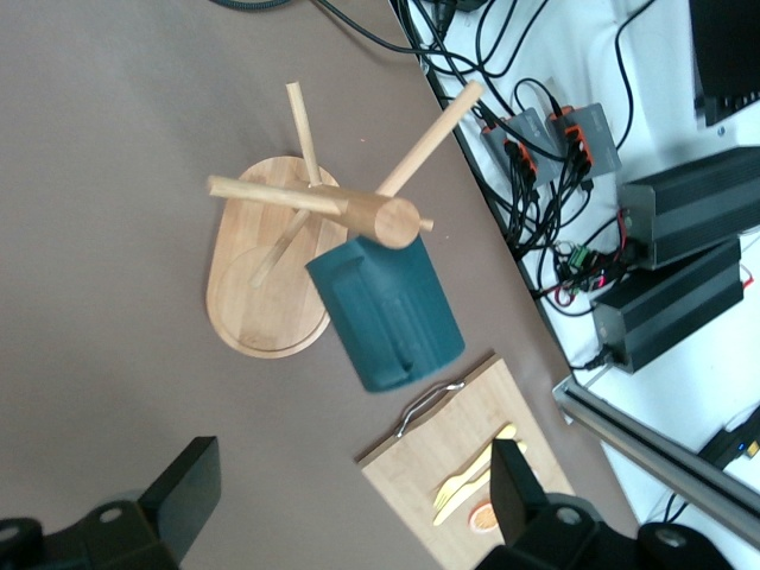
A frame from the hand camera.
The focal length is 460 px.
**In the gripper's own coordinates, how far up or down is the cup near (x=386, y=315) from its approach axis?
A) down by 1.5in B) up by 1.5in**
B

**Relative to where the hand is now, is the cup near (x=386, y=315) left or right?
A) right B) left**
A

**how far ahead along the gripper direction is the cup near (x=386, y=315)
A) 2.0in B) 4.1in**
B

